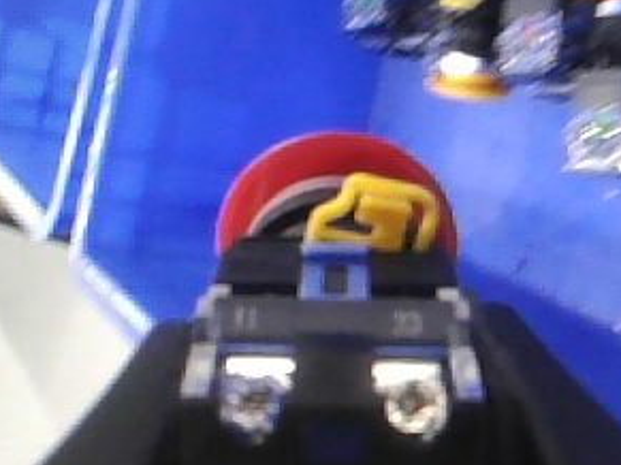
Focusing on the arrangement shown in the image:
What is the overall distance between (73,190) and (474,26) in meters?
0.267

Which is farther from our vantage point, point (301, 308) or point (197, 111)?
point (197, 111)

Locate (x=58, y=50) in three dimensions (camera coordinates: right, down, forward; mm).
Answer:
(-238, -172, 982)

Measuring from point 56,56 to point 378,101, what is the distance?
0.474m

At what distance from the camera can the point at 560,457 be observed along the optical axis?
0.269ft

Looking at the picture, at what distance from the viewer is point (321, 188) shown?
5.70 inches

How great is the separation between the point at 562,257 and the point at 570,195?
2.8 cm

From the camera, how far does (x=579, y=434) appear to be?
0.086 meters

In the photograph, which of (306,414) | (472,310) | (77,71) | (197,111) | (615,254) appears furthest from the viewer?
(77,71)

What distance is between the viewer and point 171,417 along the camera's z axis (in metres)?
0.093

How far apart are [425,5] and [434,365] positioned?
450mm

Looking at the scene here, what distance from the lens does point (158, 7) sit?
0.543 metres

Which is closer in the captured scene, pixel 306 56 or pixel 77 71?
pixel 306 56

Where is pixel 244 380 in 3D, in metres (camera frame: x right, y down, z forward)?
(-0.006, 0.013, 0.098)

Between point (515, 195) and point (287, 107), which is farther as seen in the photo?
point (287, 107)

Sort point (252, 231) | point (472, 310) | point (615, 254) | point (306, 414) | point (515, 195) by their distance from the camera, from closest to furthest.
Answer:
point (306, 414)
point (472, 310)
point (252, 231)
point (615, 254)
point (515, 195)

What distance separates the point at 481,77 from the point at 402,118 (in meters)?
0.127

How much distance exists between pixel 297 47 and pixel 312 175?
0.437 metres

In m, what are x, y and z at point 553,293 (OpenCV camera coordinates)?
(0.108, 0.027, 0.474)

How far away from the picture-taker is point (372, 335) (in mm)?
104

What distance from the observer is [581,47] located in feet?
1.349

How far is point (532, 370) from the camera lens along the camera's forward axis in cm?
9.8

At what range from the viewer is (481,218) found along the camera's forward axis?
524 millimetres
